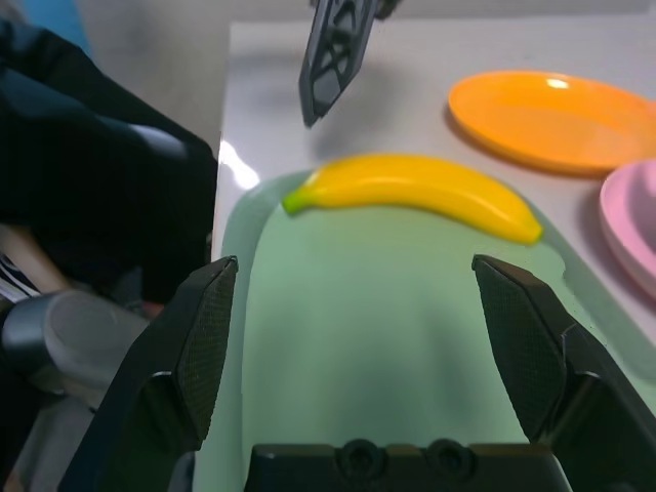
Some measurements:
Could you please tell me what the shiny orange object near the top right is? An orange plate
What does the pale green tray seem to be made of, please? Plastic, it seems
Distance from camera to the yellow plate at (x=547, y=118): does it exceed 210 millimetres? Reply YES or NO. YES
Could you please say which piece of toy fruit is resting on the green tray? A yellow banana
